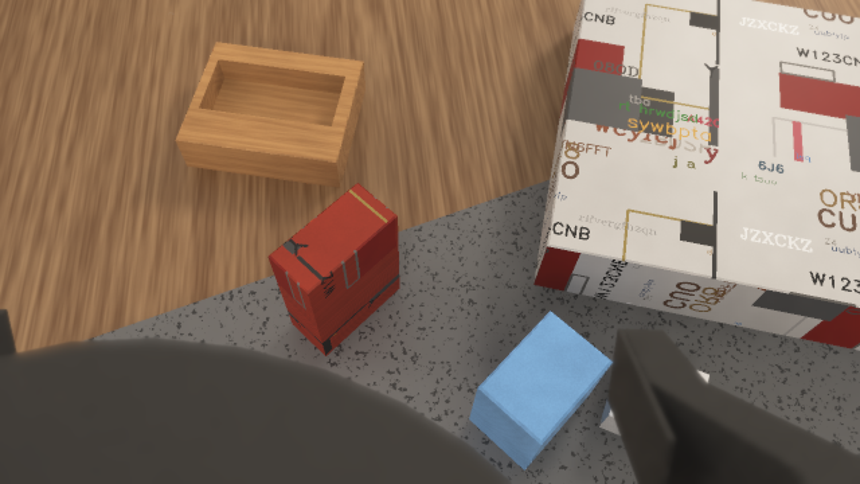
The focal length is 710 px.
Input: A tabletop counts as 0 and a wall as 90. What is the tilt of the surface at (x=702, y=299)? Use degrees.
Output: 90°
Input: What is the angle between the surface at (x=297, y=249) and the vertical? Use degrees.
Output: 90°
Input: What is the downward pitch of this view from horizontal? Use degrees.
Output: 60°
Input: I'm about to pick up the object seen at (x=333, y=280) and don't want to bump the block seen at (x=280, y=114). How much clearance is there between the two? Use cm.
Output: 5 centimetres
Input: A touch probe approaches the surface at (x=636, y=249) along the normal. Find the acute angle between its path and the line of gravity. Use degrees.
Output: 0°
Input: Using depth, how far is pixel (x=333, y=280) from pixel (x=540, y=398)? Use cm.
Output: 10 centimetres
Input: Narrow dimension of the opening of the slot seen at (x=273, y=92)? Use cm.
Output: 4 centimetres
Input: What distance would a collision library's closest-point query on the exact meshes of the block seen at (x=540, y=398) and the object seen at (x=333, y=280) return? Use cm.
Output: 7 centimetres
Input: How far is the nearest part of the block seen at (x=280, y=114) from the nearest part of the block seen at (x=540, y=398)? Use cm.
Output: 14 centimetres
